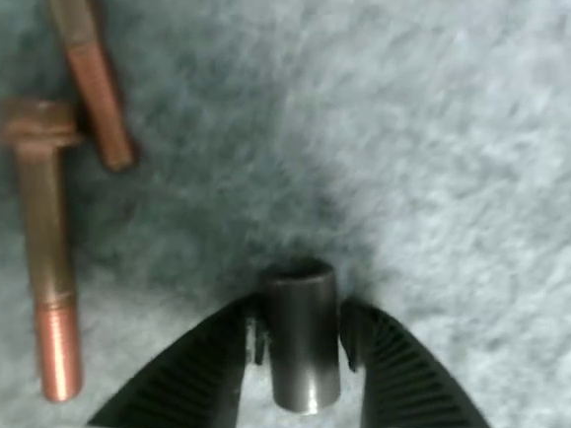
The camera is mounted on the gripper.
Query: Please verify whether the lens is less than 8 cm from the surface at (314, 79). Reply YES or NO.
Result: NO
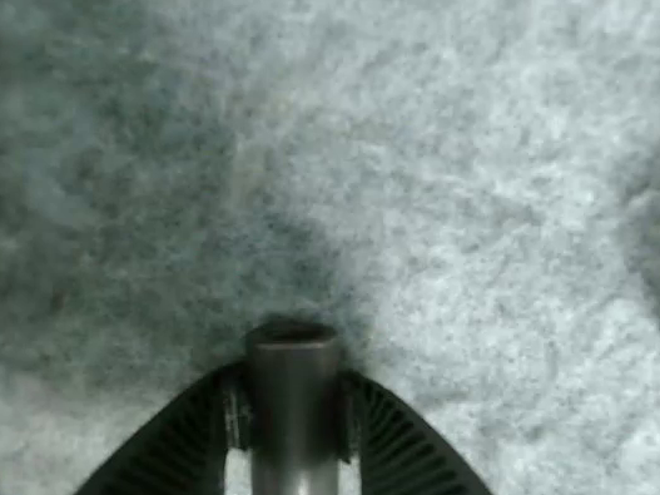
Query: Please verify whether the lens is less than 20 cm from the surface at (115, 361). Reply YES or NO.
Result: YES
